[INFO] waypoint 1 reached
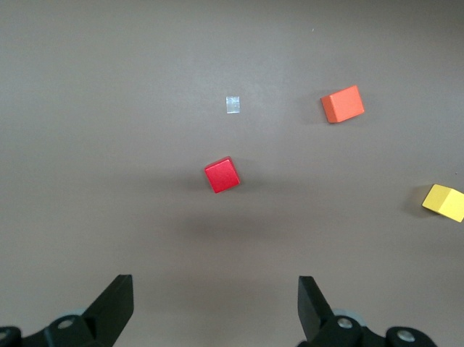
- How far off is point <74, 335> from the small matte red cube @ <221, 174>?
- 16.1 inches.
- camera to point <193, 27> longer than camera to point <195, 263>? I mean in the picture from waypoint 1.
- No.
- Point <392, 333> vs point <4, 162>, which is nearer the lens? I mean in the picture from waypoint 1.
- Point <392, 333>.
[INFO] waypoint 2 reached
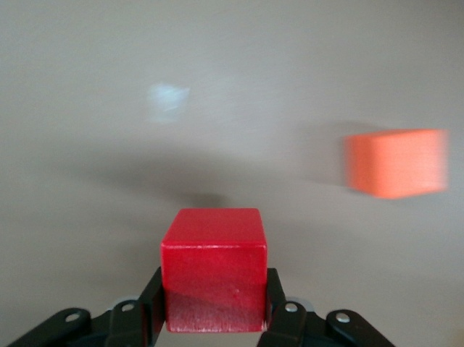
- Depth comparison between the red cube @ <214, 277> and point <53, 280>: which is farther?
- Point <53, 280>.
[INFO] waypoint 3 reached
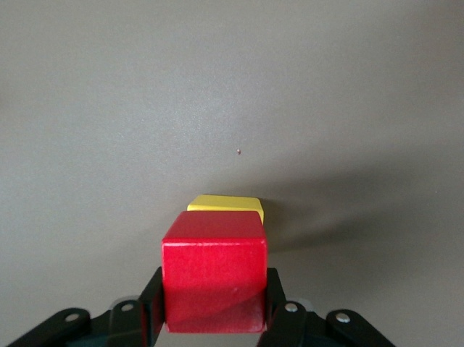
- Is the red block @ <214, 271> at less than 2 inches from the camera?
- No.
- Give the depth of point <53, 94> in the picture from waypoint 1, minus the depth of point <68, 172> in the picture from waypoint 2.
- 11.0 inches.
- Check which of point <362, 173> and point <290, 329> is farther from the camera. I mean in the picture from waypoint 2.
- Point <362, 173>.
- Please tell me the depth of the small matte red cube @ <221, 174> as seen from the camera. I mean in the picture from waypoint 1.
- 19.7 inches.
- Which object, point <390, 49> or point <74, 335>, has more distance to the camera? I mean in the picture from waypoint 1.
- Point <390, 49>.
